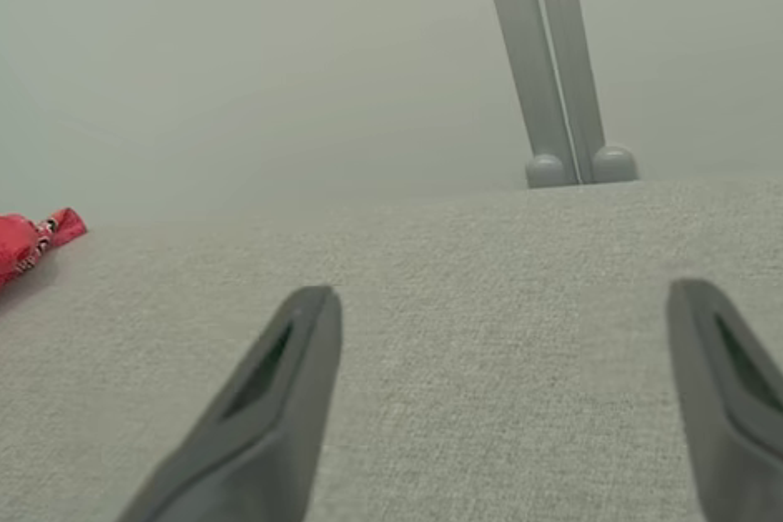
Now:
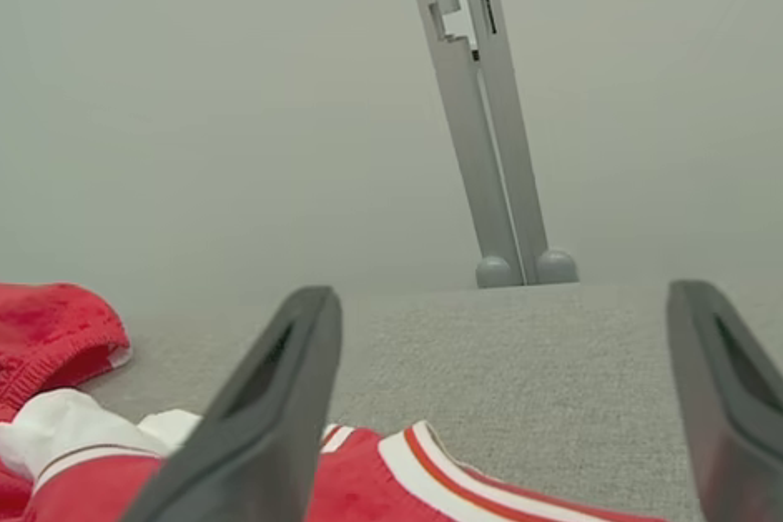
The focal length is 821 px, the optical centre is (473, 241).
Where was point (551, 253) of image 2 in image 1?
[607, 149]
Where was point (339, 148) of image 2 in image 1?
[376, 36]
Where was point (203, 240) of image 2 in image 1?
[235, 139]
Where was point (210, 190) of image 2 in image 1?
[239, 85]
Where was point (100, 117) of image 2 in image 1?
[120, 7]
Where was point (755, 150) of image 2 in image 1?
out of view
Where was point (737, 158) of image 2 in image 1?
out of view
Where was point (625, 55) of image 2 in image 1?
out of view
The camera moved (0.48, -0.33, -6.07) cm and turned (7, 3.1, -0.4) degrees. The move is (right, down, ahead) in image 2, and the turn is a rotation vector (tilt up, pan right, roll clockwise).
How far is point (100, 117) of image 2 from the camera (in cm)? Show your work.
Match in image 1: (120, 7)
Lens distortion: small
Corrected for the turn = (120, 7) rotated by (-7, -3.1, 0.4) degrees = (78, 105)
Disparity in x = 78 - 100 = -22 px
Pixels from centre = 78 - 473 = -395 px
Depth = (focal length * move right - pixels from centre * move ahead) / disparity = (821 * 0.48 - (-395) * (-6.07)) / (-22) = (394.08 - 2397.65) / (-22) = -2003.57 / (-22) = 91.1 cm
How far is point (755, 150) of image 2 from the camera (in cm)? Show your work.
Match in image 1: out of view, so can't triangulate
Estimated depth: about 75.6 cm
